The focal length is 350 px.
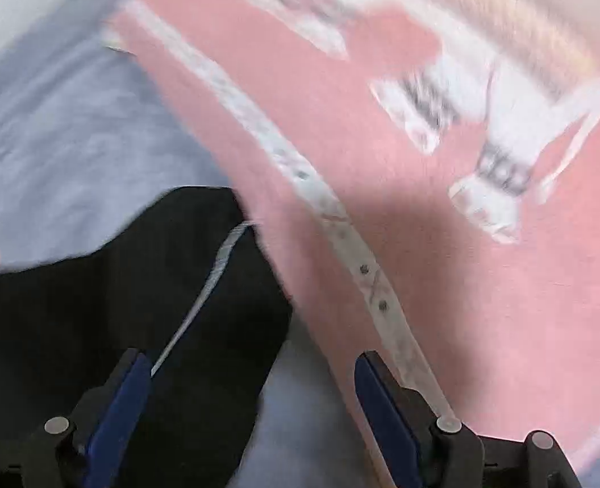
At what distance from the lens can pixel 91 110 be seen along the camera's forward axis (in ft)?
1.25

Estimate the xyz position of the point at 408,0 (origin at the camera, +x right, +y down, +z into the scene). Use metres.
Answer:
(0.092, -0.191, 0.219)

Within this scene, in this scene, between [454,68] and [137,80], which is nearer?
[454,68]

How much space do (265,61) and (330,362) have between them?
0.745 feet

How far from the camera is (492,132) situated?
185 mm

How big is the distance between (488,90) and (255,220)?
194 millimetres

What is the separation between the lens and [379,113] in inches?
8.16

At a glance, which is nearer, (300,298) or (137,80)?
(300,298)

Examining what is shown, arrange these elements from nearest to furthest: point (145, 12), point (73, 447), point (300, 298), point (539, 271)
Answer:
point (73, 447) < point (539, 271) < point (300, 298) < point (145, 12)

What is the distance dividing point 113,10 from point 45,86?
17.8cm

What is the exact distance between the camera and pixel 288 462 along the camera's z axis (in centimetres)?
23.2

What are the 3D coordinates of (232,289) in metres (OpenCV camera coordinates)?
(-0.052, 0.036, 0.270)

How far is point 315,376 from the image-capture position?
25.8 centimetres

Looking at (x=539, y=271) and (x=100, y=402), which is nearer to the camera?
(x=100, y=402)

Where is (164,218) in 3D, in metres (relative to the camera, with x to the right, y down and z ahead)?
(-0.114, -0.023, 0.282)

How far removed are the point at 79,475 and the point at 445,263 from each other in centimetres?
19.2

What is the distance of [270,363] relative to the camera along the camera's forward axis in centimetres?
26.2

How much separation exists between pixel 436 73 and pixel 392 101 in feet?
0.13

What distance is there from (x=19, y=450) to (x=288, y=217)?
20.7cm

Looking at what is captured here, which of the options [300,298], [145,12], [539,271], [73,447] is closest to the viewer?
[73,447]

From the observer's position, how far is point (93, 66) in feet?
1.35

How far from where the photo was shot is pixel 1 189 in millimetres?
350

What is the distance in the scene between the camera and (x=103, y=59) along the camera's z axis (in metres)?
0.41
